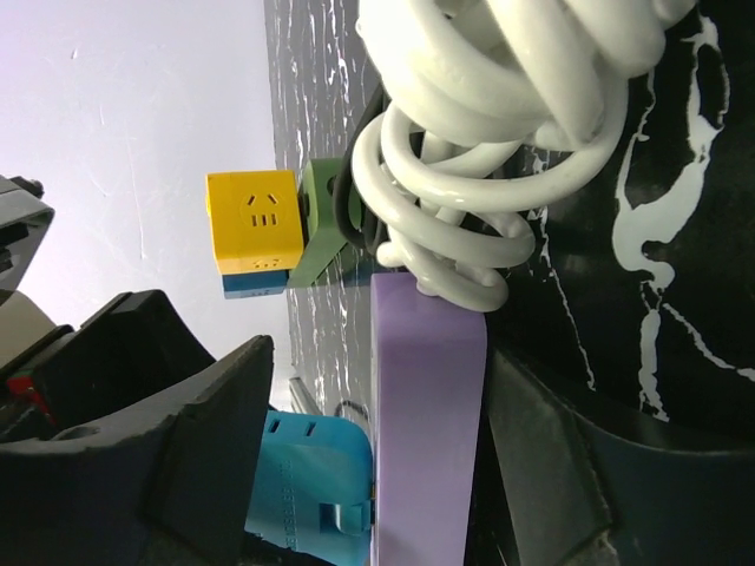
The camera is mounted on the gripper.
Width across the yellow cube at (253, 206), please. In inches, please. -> 2.3 in
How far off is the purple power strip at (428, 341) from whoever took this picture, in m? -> 0.127 m
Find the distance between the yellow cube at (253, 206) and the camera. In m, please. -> 0.307 m
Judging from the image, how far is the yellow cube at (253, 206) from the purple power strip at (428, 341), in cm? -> 21.7 cm
